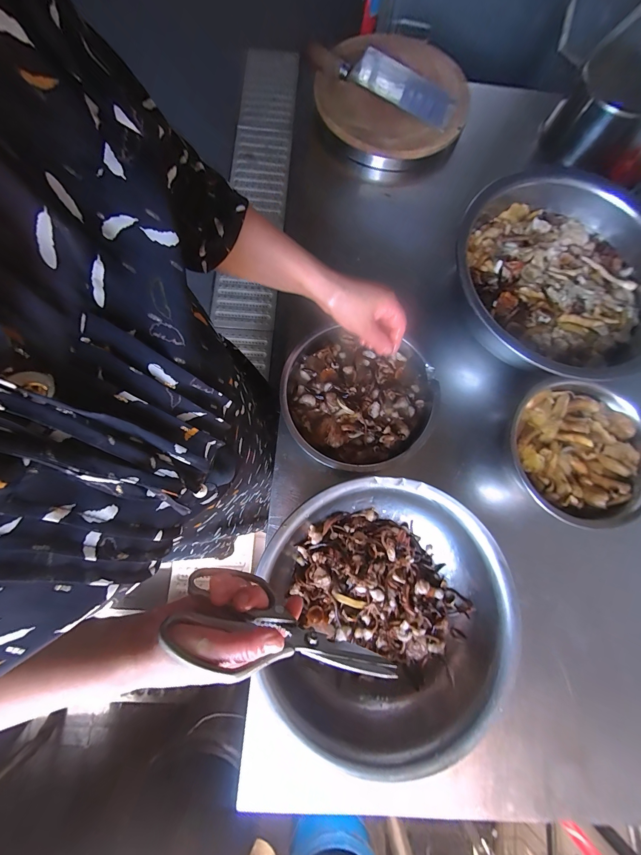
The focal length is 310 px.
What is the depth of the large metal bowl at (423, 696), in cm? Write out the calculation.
Endpoints: (387, 477), (387, 780)
Actual span: about 41.6 cm
Apparent span = 780 - 477 = 303 px
Distance from the camera = focal length * actual span / apparent span = 310 * 41.6 / 303 = 42.6 cm
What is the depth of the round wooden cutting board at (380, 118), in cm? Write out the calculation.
Endpoints: (314, 97), (469, 97)
Actual span: about 32.9 cm
Apparent span = 469 - 314 = 155 px
Distance from the camera = focal length * actual span / apparent span = 310 * 32.9 / 155 = 65.8 cm
